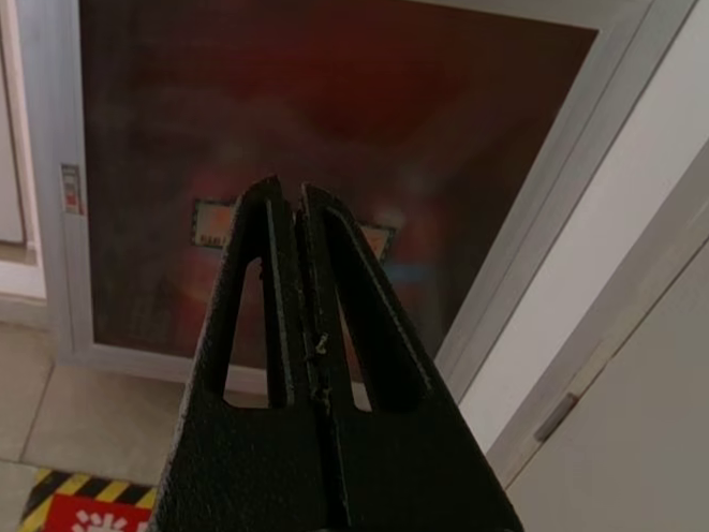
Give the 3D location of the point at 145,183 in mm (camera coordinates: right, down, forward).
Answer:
(-263, -103, 845)

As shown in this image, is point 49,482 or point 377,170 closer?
point 377,170

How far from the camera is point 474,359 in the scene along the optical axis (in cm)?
105.9

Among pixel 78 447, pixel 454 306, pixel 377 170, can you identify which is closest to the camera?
pixel 377 170

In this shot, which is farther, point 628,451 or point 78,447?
point 78,447

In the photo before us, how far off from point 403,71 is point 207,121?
225 mm

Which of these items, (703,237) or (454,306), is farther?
(454,306)

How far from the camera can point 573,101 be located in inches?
30.04

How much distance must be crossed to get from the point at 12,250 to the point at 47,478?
0.409 meters

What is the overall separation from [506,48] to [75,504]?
93.6 centimetres

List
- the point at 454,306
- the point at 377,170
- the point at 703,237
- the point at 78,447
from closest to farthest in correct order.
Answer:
the point at 703,237
the point at 377,170
the point at 454,306
the point at 78,447

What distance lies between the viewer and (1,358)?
4.106 feet

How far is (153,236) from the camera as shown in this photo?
91.0cm

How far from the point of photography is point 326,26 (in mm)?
698

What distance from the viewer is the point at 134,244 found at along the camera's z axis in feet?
3.019

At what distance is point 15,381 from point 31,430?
4.34 inches

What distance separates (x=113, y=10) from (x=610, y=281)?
0.574m

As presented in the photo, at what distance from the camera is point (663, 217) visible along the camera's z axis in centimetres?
67.8

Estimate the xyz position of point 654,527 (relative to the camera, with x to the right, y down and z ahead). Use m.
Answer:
(0.254, 0.225, 0.670)

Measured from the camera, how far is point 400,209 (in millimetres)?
870

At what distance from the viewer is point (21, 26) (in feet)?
2.268

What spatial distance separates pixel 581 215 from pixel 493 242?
0.111 metres

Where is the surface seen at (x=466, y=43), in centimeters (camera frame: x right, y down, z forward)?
(10.9, -22.5, 71.6)
